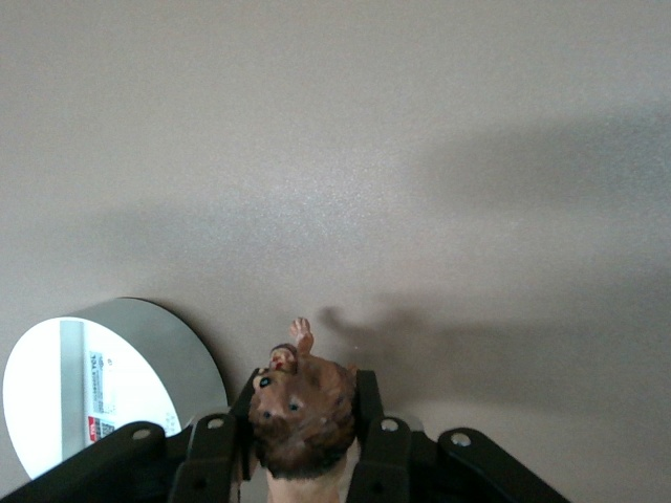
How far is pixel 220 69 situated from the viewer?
0.190 metres

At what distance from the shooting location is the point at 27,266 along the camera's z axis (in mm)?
245

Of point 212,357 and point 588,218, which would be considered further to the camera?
point 212,357

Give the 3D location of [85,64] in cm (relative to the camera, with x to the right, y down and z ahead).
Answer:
(-13.3, -10.1, 21.2)

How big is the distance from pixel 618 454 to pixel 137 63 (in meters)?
0.281

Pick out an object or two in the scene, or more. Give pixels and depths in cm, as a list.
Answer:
- round white disc (95, 389): 20.5 cm
- lion statue (302, 420): 10.9 cm

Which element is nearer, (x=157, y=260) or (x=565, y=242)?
(x=565, y=242)

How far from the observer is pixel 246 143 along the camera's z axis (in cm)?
19.1

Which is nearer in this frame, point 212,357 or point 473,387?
point 473,387

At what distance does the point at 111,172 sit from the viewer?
217 millimetres

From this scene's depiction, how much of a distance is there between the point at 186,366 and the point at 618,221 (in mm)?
198

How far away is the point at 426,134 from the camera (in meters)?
0.167

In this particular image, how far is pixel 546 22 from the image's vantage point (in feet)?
0.488

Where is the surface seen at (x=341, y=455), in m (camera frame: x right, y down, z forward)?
(0.001, 0.058, 0.117)

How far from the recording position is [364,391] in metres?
0.141

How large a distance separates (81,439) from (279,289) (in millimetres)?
138

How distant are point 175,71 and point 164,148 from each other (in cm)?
3.7

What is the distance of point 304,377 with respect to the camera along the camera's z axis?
0.117 metres
